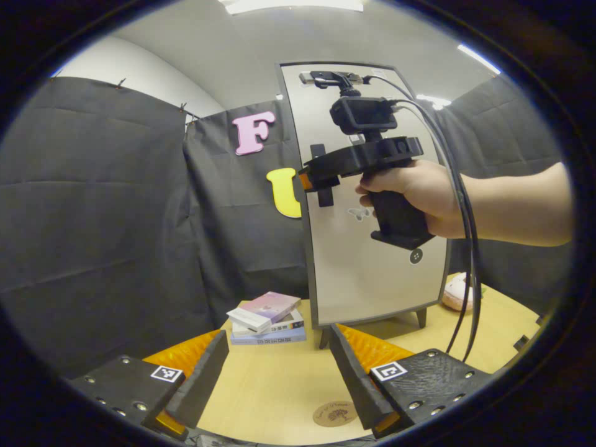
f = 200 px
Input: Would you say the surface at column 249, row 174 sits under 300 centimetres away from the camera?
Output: Yes.
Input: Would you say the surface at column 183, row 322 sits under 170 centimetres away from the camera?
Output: Yes.
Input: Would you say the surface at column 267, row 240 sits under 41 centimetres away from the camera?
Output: No.
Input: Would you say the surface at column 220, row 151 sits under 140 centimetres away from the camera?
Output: Yes.
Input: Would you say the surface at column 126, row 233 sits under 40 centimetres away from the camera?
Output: No.
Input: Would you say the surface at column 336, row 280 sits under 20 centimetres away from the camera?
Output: No.
